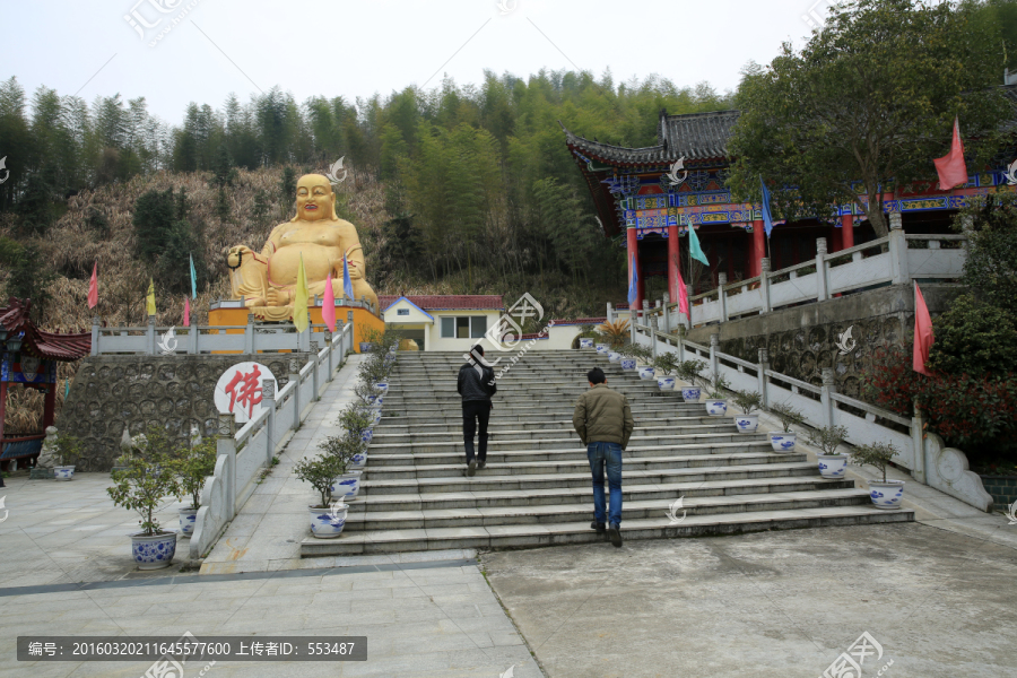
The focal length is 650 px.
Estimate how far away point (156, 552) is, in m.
4.879
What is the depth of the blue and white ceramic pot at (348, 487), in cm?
575.0
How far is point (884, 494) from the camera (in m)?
5.926
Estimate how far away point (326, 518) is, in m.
5.055
